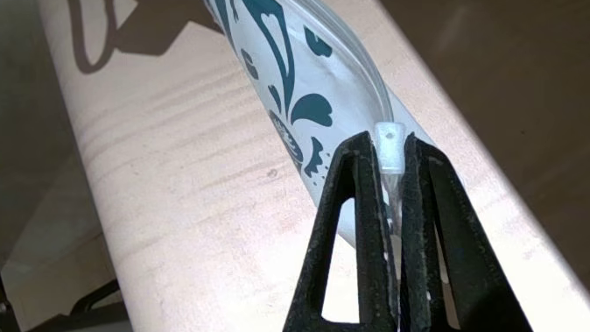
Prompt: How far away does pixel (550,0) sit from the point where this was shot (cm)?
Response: 29.3

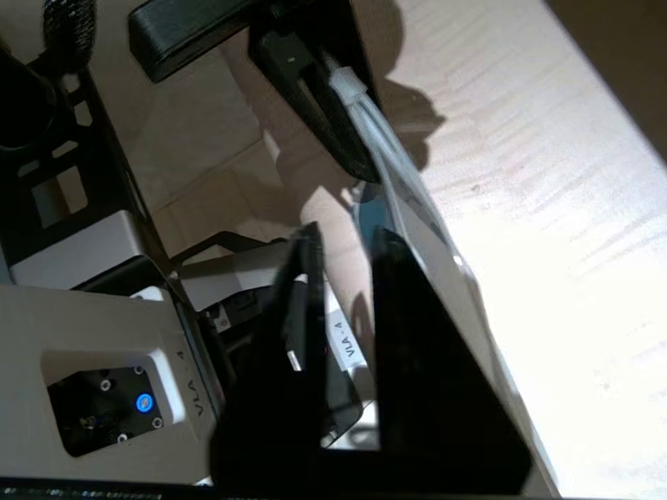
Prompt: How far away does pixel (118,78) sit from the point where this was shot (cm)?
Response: 139.4

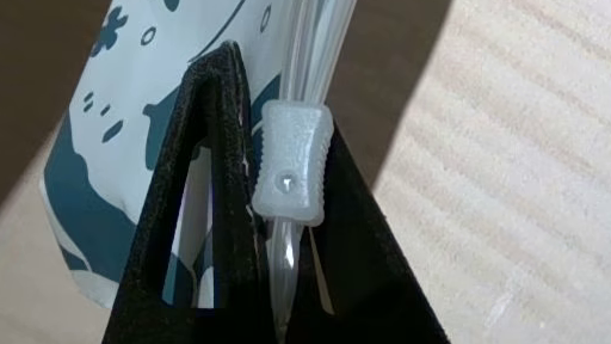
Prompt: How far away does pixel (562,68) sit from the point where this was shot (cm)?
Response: 22.8

